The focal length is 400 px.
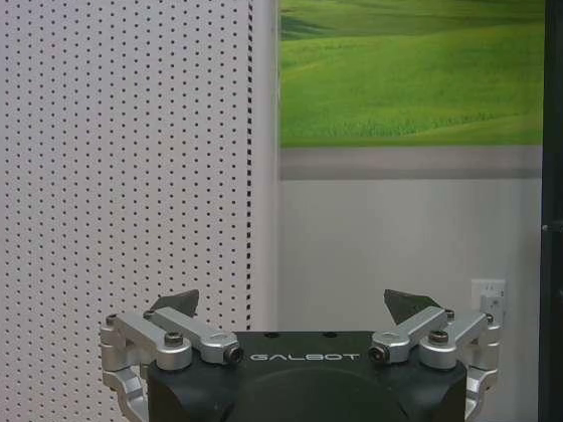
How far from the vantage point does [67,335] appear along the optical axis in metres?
0.545

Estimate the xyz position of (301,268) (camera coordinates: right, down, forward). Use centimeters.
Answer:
(5.1, 15.3, 105.1)

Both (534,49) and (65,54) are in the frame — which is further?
(534,49)

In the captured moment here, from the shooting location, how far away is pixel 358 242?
104.0cm

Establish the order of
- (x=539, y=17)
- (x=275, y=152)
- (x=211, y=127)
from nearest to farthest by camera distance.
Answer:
(x=211, y=127) → (x=275, y=152) → (x=539, y=17)

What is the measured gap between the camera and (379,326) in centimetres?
104.0

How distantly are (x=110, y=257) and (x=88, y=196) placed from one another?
89 millimetres

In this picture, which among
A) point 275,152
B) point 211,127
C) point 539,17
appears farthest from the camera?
point 539,17

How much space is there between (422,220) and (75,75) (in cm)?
83.9

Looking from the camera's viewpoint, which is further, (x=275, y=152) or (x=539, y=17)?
(x=539, y=17)

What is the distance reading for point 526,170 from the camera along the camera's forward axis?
1008 millimetres

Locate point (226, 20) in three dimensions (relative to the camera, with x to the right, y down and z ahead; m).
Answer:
(-0.073, -0.254, 0.523)

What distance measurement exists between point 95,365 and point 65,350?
48 millimetres

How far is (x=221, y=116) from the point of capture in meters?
0.526

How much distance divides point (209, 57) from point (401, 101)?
0.644 m

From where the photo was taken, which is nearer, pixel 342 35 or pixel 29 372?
pixel 29 372

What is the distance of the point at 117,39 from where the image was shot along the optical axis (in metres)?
0.531

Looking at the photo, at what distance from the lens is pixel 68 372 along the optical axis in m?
0.546

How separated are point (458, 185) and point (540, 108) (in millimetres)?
276

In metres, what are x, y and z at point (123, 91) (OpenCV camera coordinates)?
(-0.217, -0.163, 0.534)

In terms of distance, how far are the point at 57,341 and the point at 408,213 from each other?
2.692 ft

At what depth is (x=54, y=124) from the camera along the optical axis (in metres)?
0.539

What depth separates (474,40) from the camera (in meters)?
1.006
